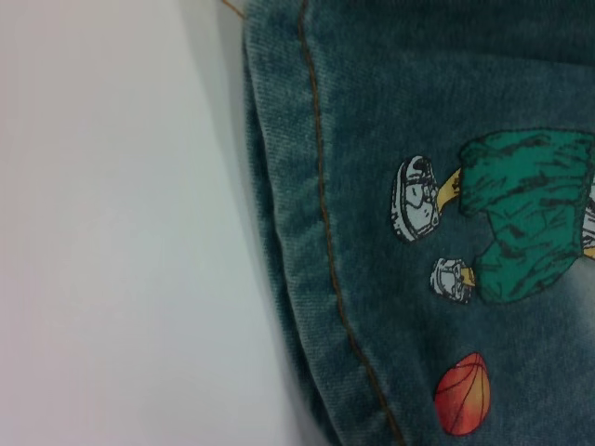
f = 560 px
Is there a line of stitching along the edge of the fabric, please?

Yes, there is.

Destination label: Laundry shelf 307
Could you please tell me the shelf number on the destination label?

Shelf 307

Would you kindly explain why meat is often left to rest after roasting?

Resting helps the meat keep more of its juices when it is sliced.

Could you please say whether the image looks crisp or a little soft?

A little soft

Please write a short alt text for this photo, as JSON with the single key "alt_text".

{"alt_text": "Blue denim garment with a printed cartoon figure and ball, lying on a pale surface"}

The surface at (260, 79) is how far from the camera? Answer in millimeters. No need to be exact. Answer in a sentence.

From where the picture was taken, the surface at (260, 79) is about 139 mm away.

